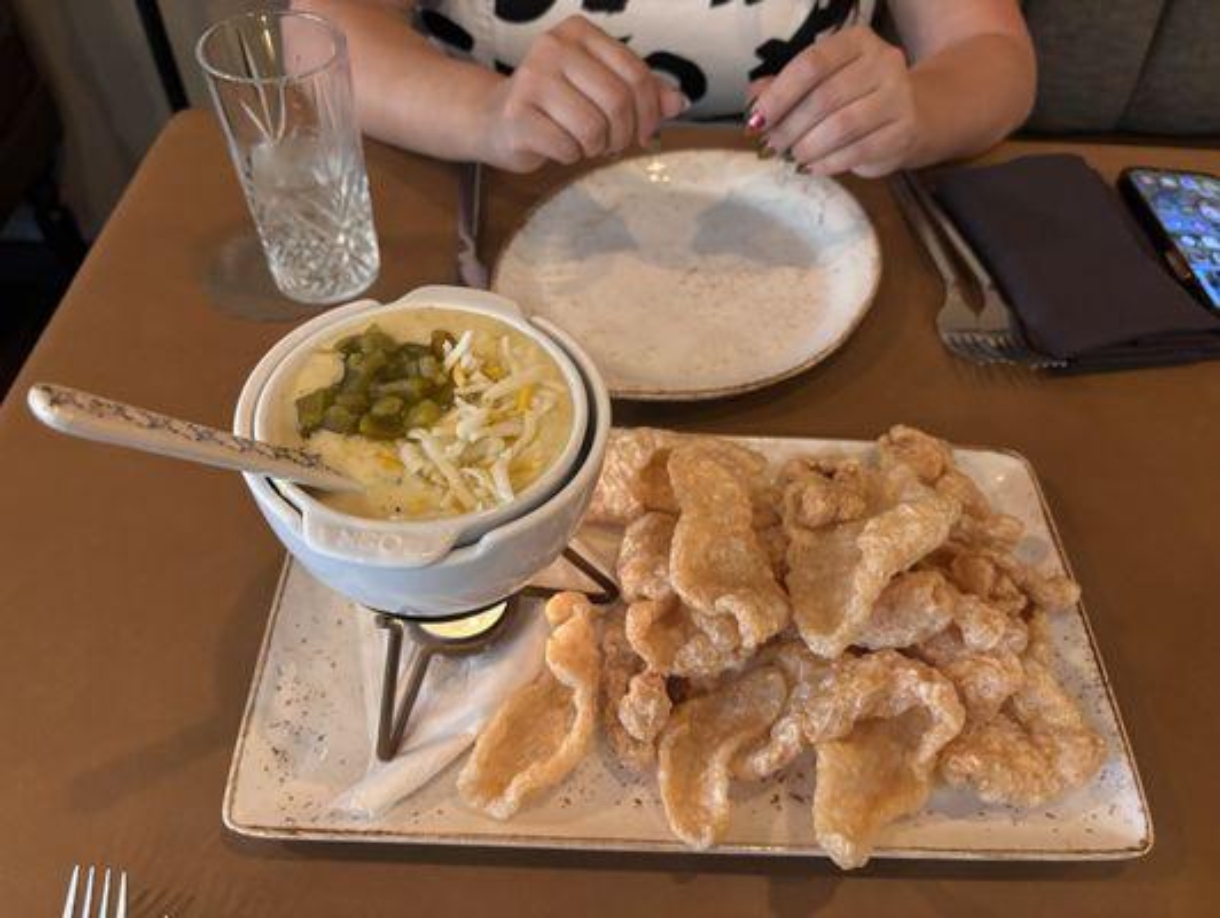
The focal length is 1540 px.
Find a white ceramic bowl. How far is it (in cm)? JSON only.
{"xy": [404, 545], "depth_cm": 55.1}
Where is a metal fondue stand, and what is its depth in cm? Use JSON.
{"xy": [455, 646], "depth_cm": 66.1}
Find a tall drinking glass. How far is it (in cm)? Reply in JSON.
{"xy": [296, 148], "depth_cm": 85.6}
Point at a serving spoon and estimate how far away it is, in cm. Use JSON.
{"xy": [177, 437], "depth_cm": 52.7}
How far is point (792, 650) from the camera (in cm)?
64.8
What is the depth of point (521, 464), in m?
0.585
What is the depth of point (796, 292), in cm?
86.3
